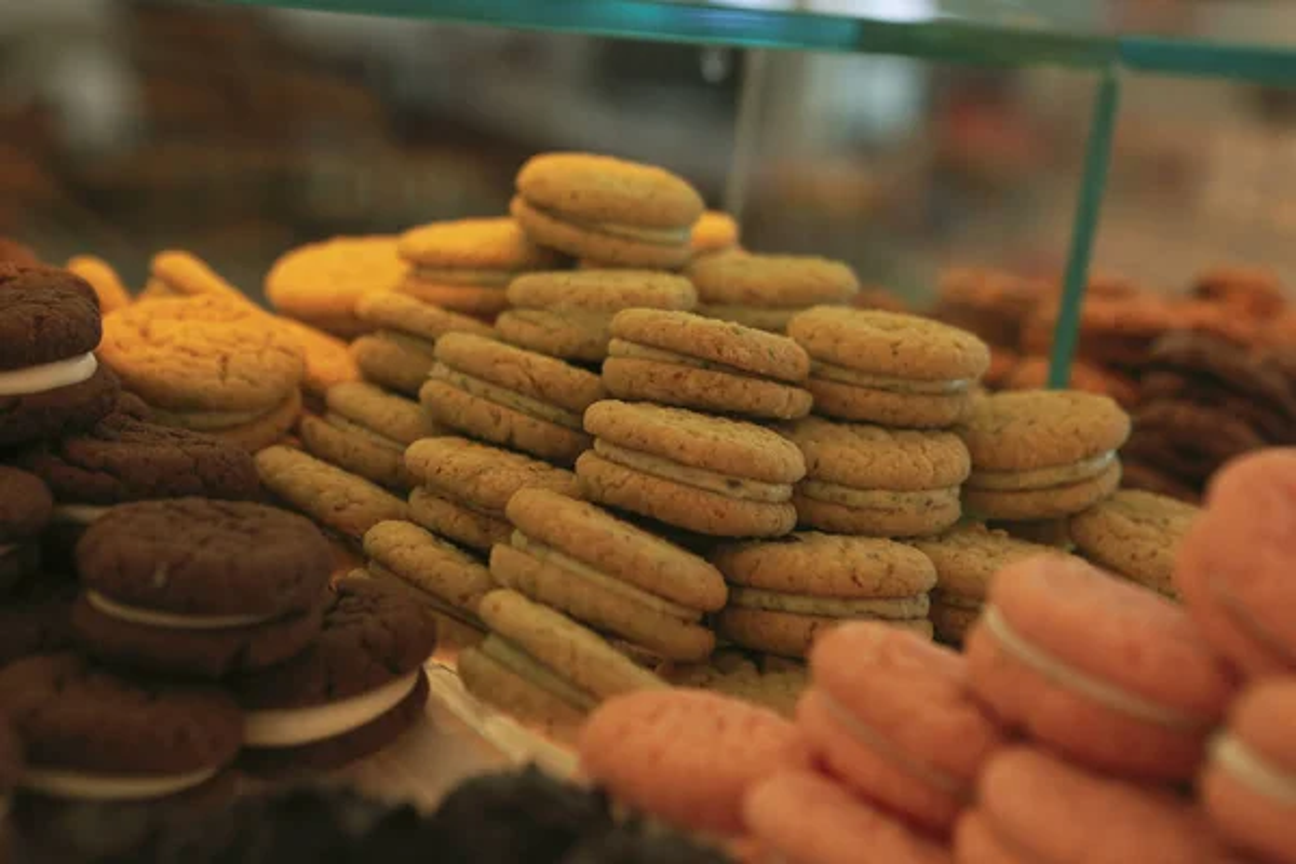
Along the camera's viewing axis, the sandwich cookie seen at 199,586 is 0.533 metres out.
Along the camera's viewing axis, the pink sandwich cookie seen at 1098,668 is 0.464 metres out.
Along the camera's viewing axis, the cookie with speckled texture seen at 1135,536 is 0.731 metres out.
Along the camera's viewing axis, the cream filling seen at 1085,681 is 0.466 metres out.
